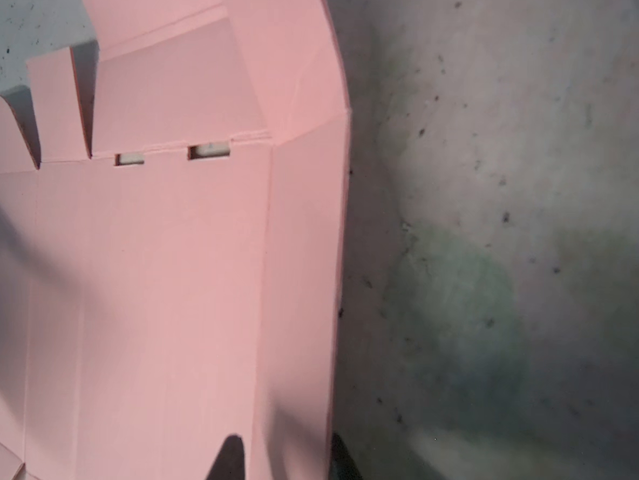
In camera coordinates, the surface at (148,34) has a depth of 13.6 cm.
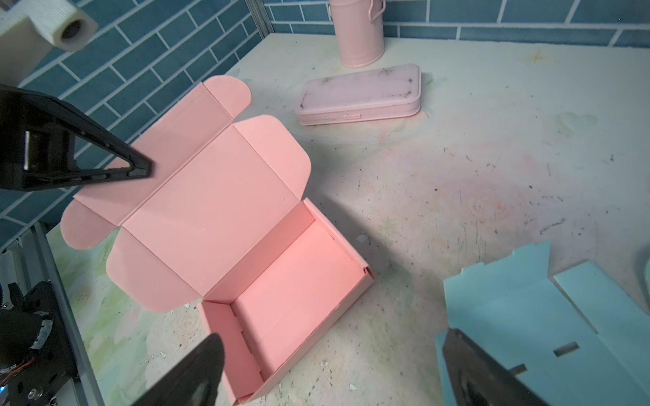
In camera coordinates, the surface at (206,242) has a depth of 23.4 cm.
